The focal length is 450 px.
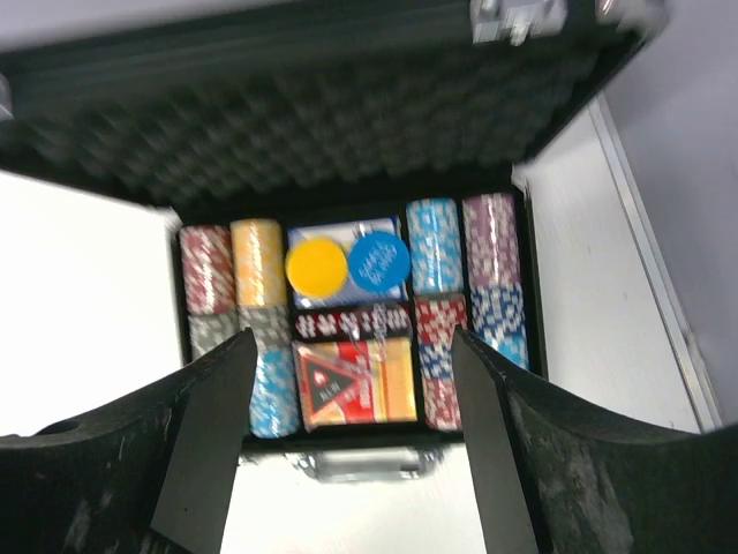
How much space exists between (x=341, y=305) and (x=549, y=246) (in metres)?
0.182

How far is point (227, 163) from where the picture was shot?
0.290 metres

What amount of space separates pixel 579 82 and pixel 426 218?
157mm

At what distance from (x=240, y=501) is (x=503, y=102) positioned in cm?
39.4

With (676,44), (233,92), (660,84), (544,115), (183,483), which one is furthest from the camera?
(660,84)

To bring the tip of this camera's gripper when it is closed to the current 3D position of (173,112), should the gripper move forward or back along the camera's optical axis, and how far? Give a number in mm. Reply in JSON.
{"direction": "forward", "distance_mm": 54}

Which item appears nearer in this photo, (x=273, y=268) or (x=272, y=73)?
(x=272, y=73)

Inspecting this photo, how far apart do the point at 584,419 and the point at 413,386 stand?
0.979 ft

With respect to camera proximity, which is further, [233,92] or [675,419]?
[675,419]

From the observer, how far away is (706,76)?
27.8cm

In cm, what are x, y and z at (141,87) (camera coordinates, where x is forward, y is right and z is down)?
(16.3, -8.4, -7.0)

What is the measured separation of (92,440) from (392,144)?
0.822 feet

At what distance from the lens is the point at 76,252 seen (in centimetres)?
42.4

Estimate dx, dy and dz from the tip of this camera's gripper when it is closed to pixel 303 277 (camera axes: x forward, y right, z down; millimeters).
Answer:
(220, -49, -21)

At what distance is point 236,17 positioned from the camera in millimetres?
157

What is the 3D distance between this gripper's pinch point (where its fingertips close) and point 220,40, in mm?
113

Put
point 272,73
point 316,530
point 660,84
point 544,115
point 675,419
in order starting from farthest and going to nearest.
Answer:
point 316,530 → point 675,419 → point 660,84 → point 544,115 → point 272,73

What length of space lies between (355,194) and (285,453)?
0.218 m

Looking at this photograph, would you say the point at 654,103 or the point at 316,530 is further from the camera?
the point at 316,530

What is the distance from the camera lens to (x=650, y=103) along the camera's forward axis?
33.5 centimetres

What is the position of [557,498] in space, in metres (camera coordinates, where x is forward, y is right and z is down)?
(0.066, 0.027, 0.032)

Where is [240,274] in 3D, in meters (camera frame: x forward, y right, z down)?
(0.365, -0.106, -0.004)

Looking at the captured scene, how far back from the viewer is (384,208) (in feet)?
1.185

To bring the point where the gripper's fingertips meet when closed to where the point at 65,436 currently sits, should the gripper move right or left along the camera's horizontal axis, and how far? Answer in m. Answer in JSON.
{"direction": "left", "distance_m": 0.040}

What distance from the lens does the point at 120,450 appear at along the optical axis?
0.220 ft

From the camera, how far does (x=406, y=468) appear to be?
0.393 metres

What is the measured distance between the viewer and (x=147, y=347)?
0.418 meters
